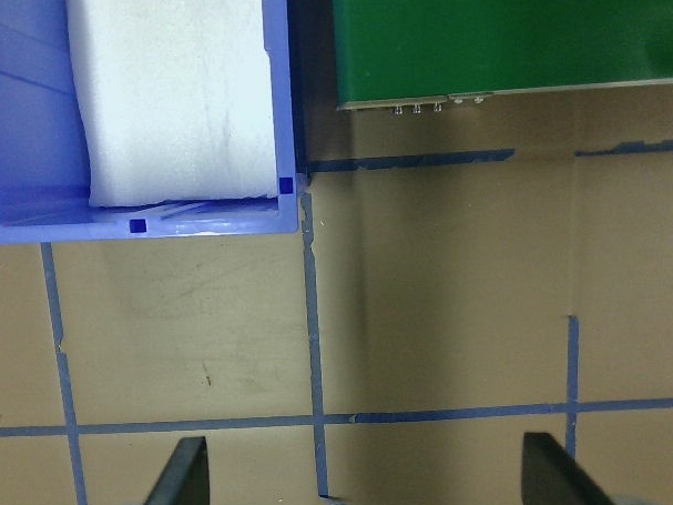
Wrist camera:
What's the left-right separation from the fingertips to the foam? It's 13.2cm left.
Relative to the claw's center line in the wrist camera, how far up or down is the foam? Jog 17.6cm up.
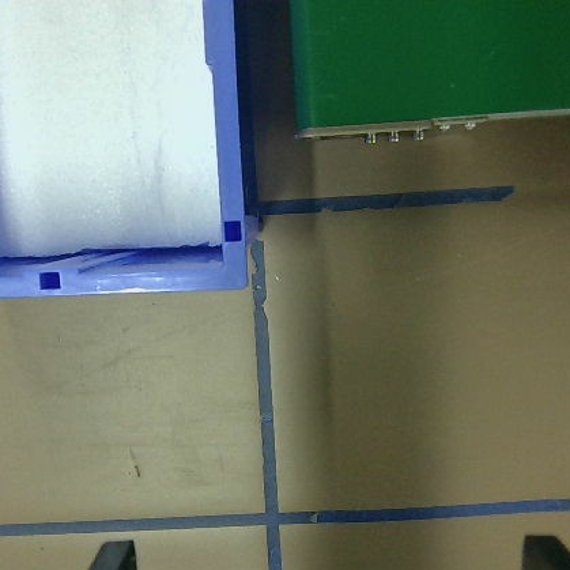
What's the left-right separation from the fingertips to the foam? It's 13.4cm left.
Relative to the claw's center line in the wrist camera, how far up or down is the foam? Jog 18.2cm up.
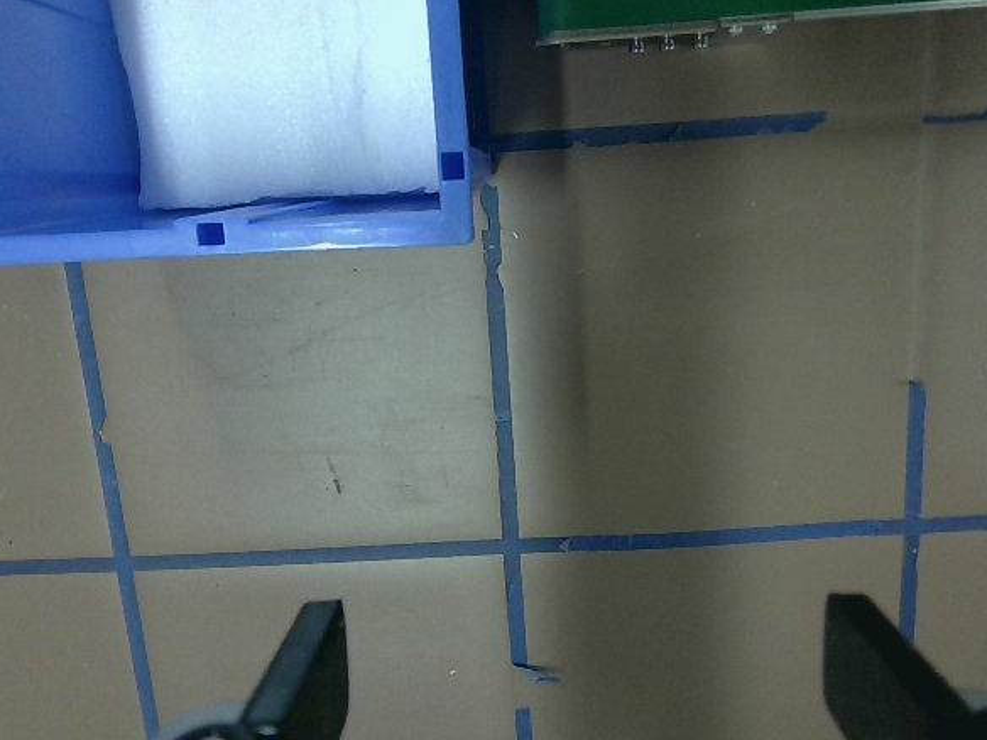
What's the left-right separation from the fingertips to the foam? It's 13.6cm left.
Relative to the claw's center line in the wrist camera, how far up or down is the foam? Jog 17.5cm up.
